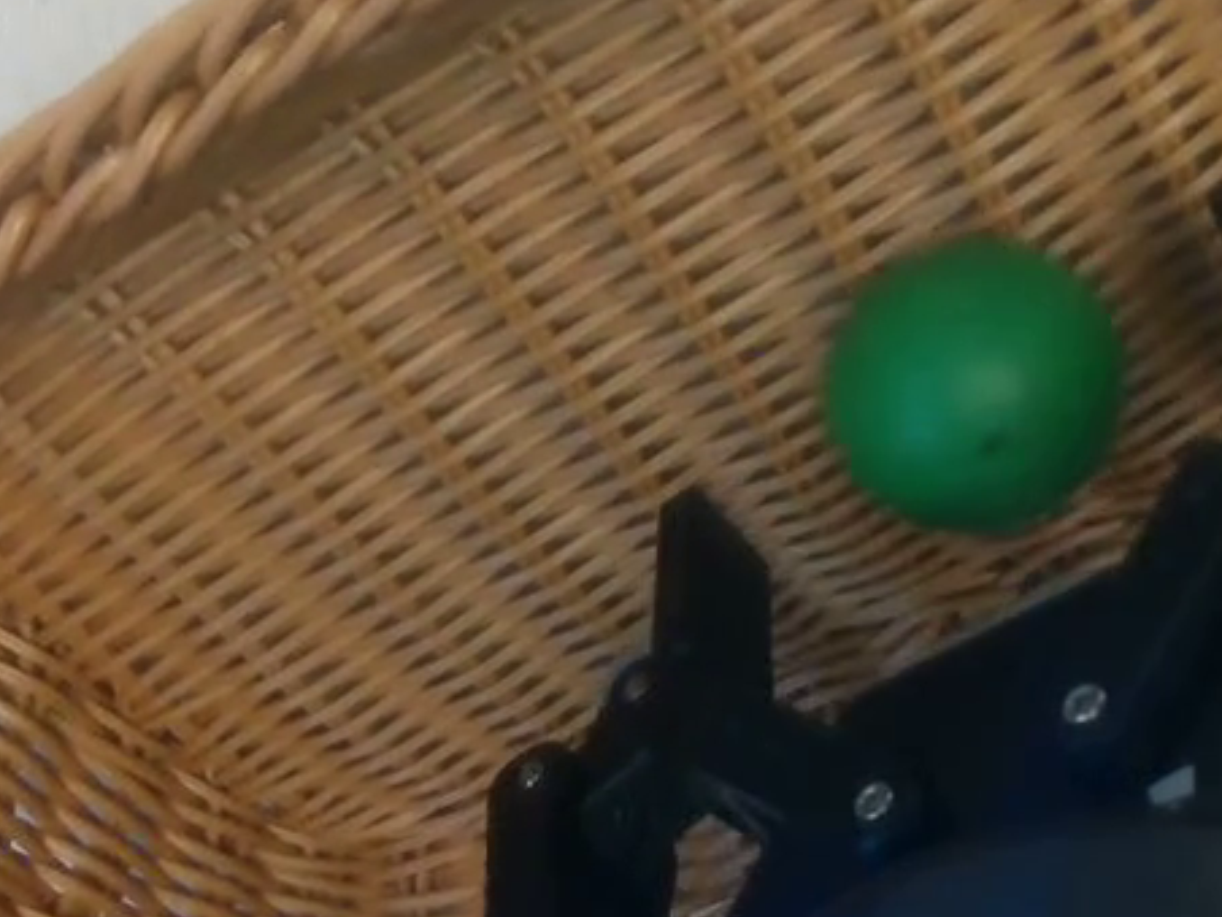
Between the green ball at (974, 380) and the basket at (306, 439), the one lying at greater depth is the basket.
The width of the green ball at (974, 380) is 4.4 cm.
